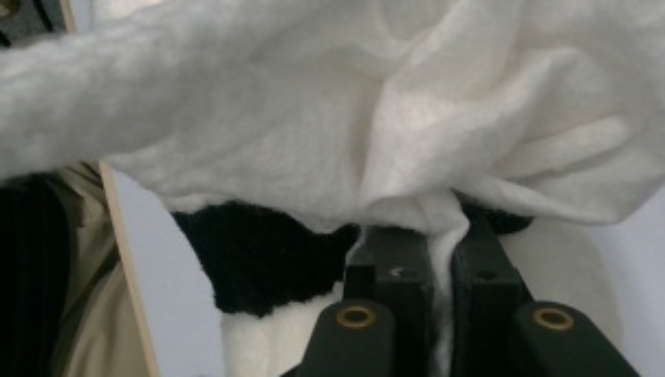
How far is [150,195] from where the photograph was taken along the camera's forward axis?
24.9 centimetres

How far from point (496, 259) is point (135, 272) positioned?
202 mm

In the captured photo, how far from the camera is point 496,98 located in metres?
0.08

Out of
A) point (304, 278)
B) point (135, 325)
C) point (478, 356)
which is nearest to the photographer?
point (478, 356)

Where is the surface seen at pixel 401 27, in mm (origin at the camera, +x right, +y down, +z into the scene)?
(12, -28, 85)

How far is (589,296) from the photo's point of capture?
0.668ft

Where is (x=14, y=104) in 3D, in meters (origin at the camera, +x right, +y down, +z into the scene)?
(-0.043, -0.011, 0.069)

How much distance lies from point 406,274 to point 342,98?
0.03 meters

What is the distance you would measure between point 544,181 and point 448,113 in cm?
2.6

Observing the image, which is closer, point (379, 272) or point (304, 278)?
point (379, 272)

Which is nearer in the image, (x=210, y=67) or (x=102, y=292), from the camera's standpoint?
(x=210, y=67)

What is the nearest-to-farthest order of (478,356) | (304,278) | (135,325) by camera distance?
1. (478,356)
2. (304,278)
3. (135,325)

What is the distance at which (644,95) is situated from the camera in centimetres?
8.0

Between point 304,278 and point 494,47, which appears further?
point 304,278

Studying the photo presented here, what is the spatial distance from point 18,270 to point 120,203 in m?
0.14

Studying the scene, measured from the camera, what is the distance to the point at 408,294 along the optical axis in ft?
0.25

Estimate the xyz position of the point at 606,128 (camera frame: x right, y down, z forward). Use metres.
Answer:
(0.050, -0.011, 0.083)

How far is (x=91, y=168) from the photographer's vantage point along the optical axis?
39.4cm

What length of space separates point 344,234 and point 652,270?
0.17 metres

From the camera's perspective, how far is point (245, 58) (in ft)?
0.26

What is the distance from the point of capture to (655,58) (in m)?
0.08

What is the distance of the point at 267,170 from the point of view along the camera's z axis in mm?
88

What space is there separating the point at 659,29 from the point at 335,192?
0.203ft
